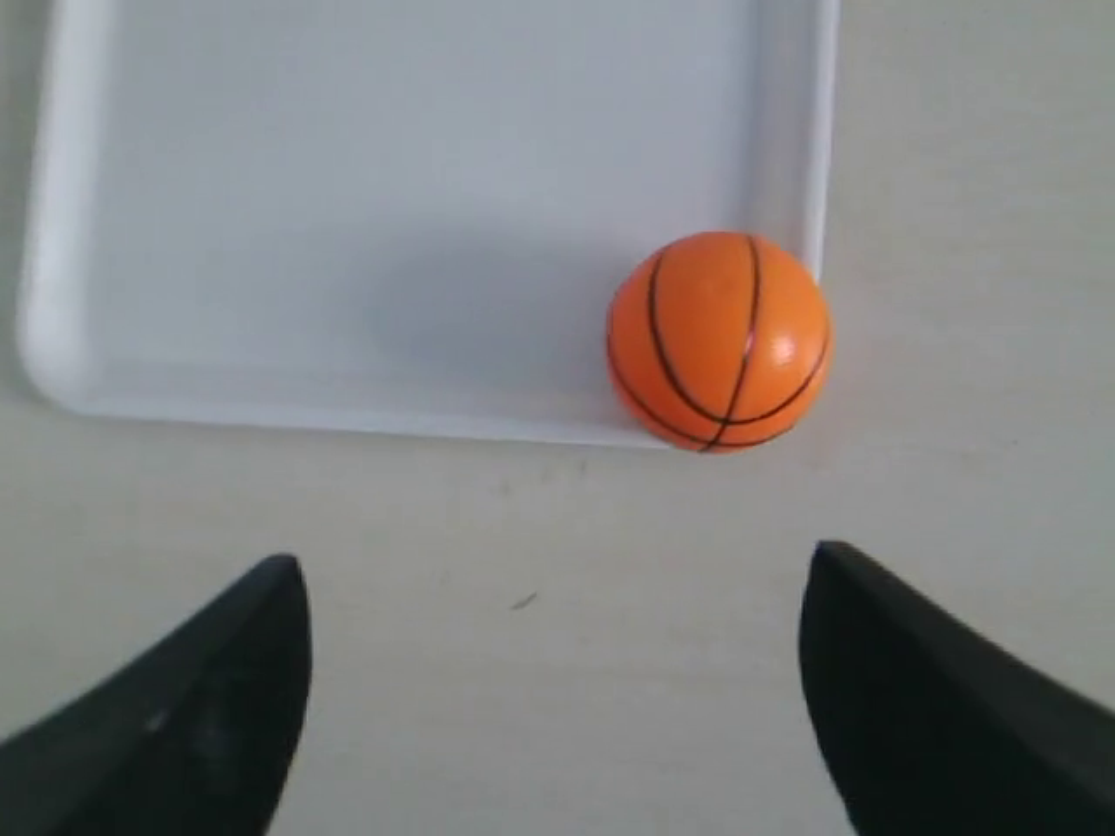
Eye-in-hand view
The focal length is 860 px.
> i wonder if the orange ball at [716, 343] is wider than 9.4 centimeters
No
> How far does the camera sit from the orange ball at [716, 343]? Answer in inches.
About 8.2 inches
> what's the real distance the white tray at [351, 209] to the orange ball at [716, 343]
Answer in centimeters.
About 14.3 centimeters
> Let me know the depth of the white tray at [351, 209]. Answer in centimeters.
About 28.9 centimeters
